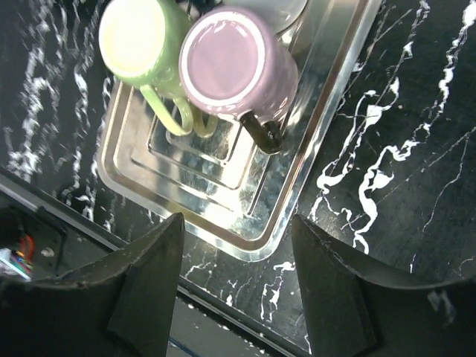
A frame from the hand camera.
### Measured only along the gripper's pointing direction, how far away from the fingertips is the green mug?
Close to 170 millimeters.

### How far is the fingertip position from the metal tray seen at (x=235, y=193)?
The fingertips are 175 millimeters from the metal tray.

### lateral offset of the green mug from the gripper fingers?
Around 80 millimeters to the left.

